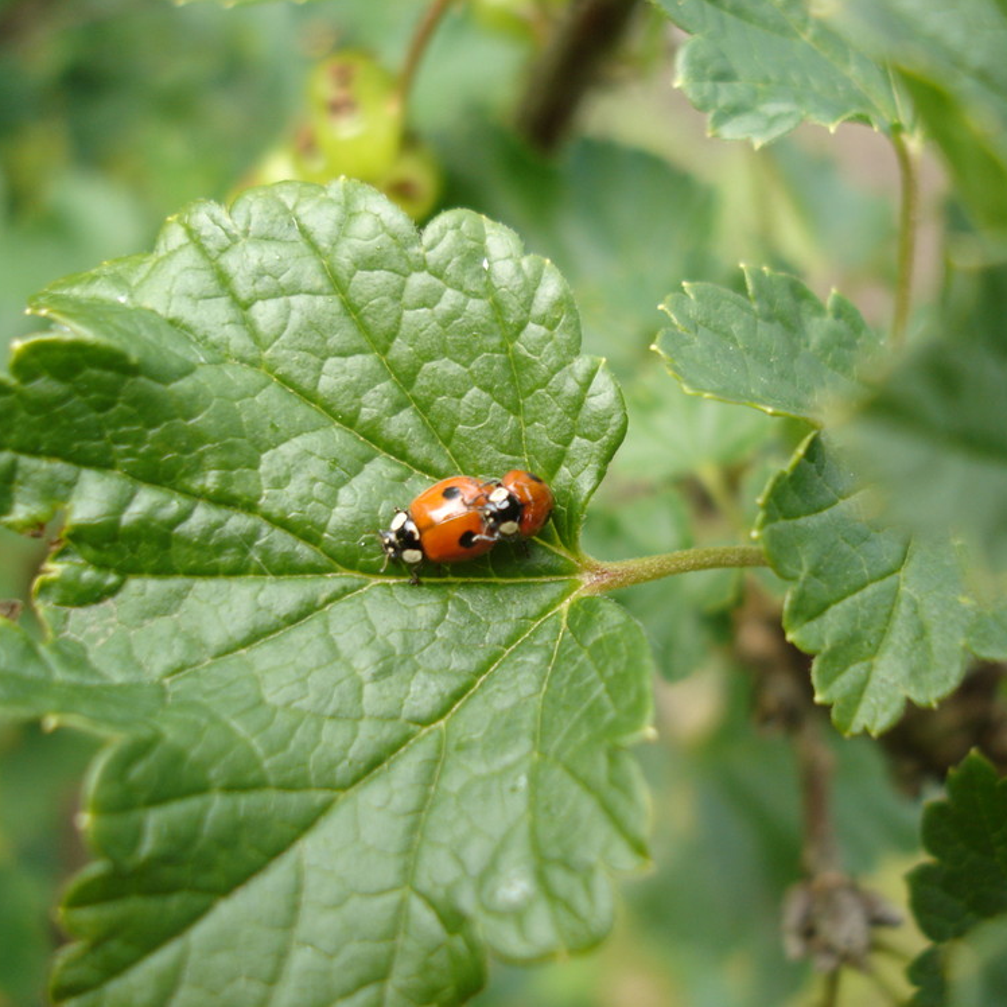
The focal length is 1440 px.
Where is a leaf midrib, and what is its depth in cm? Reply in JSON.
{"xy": [342, 797], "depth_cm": 6.2}
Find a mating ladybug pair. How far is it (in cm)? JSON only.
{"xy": [466, 518], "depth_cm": 6.5}
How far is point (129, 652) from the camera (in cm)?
6.3
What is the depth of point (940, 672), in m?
0.062
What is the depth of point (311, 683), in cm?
6.3
